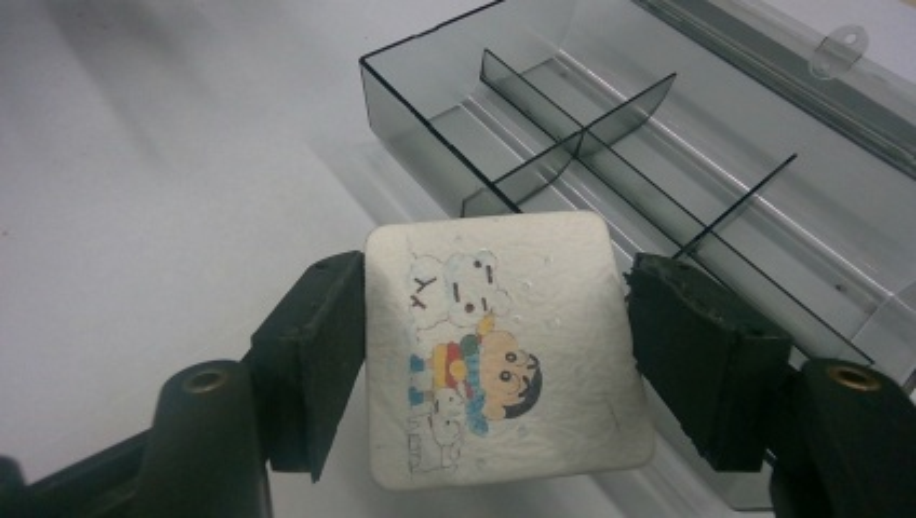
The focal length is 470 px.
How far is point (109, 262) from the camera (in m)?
0.17
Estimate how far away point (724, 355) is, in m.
0.07
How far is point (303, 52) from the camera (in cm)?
23.7
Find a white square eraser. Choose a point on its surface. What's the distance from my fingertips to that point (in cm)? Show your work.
Where the fingertips would meet: pixel (494, 285), depth ≈ 11.2 cm
White square eraser: pixel (506, 398), depth ≈ 8.5 cm
Ahead = object depth - fingertip depth = 8.5 - 11.2 = -2.7 cm
Right of the fingertips ≈ 0.0 cm
Down from the fingertips ≈ 1.9 cm
Distance = √(ahead² + right² + down²) = √((-2.7)² + 0.0² + 1.9²) = 3.3 cm
